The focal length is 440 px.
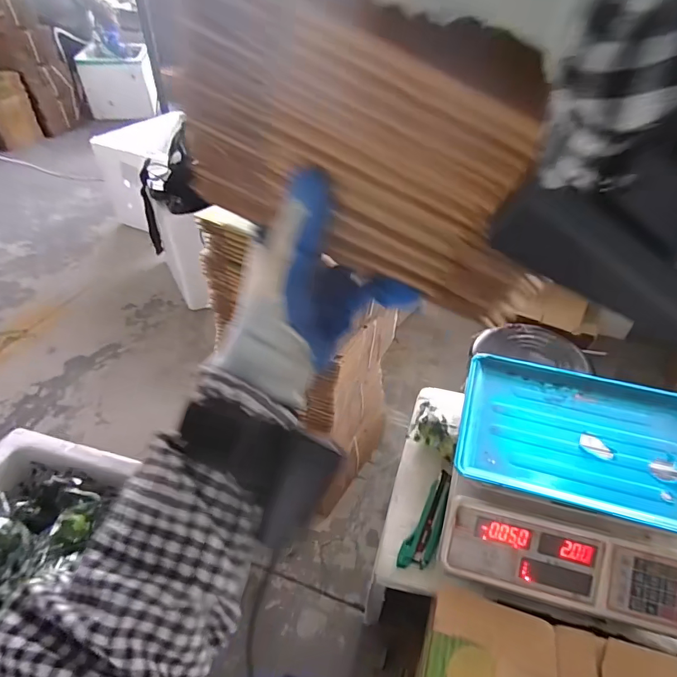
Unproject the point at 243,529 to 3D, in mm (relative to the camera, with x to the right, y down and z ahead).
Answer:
(-55, 113, 250)

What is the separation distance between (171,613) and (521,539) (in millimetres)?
450

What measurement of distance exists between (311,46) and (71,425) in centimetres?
120.9

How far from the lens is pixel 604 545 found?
0.499 meters

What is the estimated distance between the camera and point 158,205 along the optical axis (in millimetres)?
1430

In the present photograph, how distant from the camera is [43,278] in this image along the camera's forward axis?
1.647 meters

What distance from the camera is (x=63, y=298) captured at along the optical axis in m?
1.575

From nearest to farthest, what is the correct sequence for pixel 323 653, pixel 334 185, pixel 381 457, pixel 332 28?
1. pixel 332 28
2. pixel 334 185
3. pixel 323 653
4. pixel 381 457

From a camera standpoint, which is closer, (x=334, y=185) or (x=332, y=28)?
(x=332, y=28)

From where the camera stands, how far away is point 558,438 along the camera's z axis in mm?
594

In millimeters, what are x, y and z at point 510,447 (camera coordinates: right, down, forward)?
(238, 151, 581)

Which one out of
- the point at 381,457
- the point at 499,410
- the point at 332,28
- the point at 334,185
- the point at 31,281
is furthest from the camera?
the point at 31,281

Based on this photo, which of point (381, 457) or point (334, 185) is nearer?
point (334, 185)

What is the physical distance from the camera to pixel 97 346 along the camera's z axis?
1.364 meters

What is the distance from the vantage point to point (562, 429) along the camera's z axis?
1.988ft

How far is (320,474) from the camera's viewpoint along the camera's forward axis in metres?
0.259

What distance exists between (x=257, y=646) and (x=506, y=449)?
0.563 metres

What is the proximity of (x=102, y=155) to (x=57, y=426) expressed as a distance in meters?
1.117

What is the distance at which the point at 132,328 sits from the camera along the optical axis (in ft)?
4.700

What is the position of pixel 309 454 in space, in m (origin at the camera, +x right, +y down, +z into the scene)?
(-0.017, 0.070, 0.259)

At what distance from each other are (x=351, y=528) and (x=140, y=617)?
0.768 meters

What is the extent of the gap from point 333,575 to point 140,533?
70.7 centimetres

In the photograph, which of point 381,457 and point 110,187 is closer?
point 381,457
